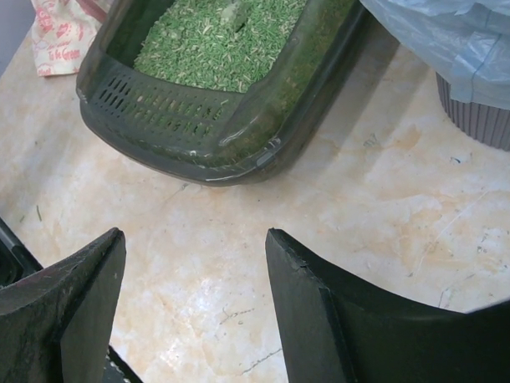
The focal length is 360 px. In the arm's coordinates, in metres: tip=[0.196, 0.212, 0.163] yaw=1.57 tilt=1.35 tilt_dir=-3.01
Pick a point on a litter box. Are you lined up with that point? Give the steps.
Litter box: pixel (220, 138)
Spot straight below the gripper: (302, 288)
Offset right in the picture ≈ -0.022 m
Offset up in the picture ≈ 0.091 m
Picture right, in the arm's axes = (cos(yaw), sin(yaw)) = (cos(1.57), sin(1.57)) = (0.001, 1.000)
Picture up, in the arm's axes = (-sin(yaw), cos(yaw)) = (-1.000, 0.001)
Move = offset right · picture right + offset up · picture up = -0.022 · (0.001, 1.000) + 0.091 · (-1.000, 0.001) = (-0.091, -0.022) m
Goal = tip + move = (0.196, 0.212) + (-0.091, -0.022) = (0.105, 0.190) m
Length of the move = √((-0.091)² + (-0.022)²) = 0.094 m
Lined up (within 0.02 m)? 0.094 ≥ 0.02, so no
